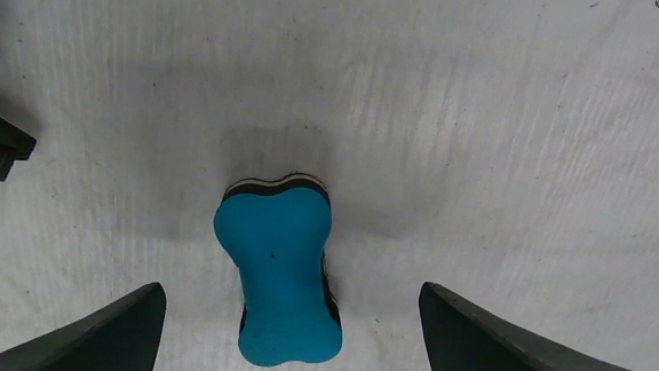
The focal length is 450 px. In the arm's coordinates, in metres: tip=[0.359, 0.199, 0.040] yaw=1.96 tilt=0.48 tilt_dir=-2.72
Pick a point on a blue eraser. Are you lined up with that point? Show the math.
Blue eraser: at (271, 225)
Where the gripper would land: (291, 280)
Offset right in the picture ≈ -0.007 m
Offset up in the picture ≈ 0.021 m
Picture right, in the arm's axes = (cos(yaw), sin(yaw)) = (cos(1.96), sin(1.96)) = (-0.379, 0.925)
Picture up, in the arm's axes = (-sin(yaw), cos(yaw)) = (-0.925, -0.379)
Move = offset right · picture right + offset up · picture up = -0.007 · (-0.379, 0.925) + 0.021 · (-0.925, -0.379) = (-0.017, -0.014) m
New position = tip + move = (0.359, 0.199) + (-0.017, -0.014) = (0.342, 0.185) m
Distance to move = √((-0.017)² + (-0.014)²) = 0.022 m
Lined up (within 0.02 m)? 0.022 ≥ 0.02, so no
